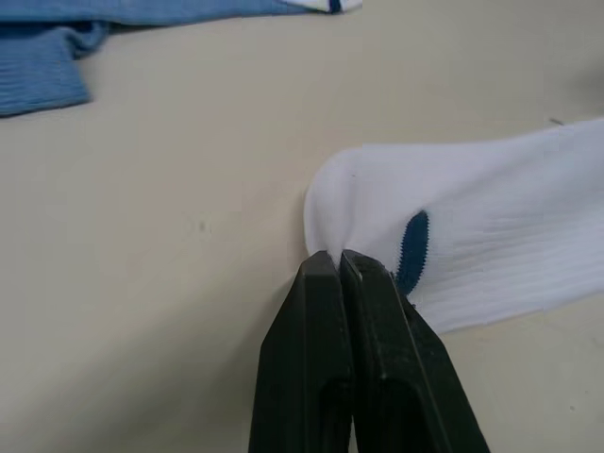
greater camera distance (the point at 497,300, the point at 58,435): the point at 497,300
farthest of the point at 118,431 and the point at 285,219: the point at 285,219
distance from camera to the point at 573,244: 5 inches
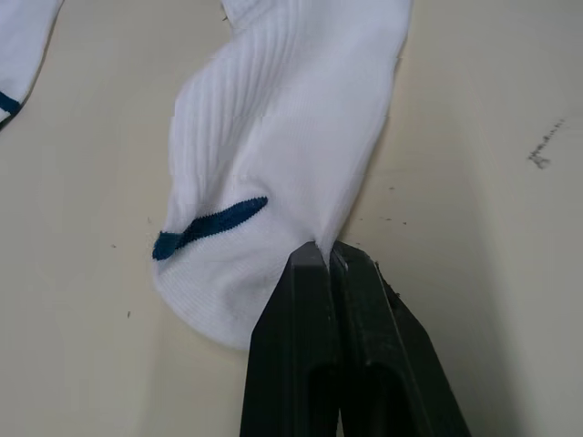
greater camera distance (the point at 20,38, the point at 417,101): the point at 20,38
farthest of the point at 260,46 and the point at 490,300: the point at 260,46
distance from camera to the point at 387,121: 4 inches
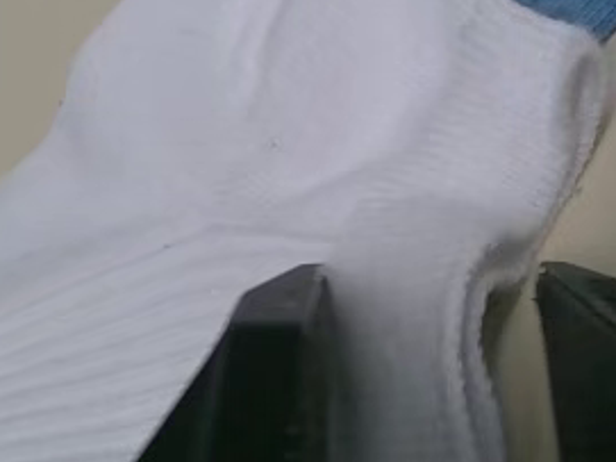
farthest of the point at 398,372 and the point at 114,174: the point at 114,174
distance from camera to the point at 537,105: 4 inches
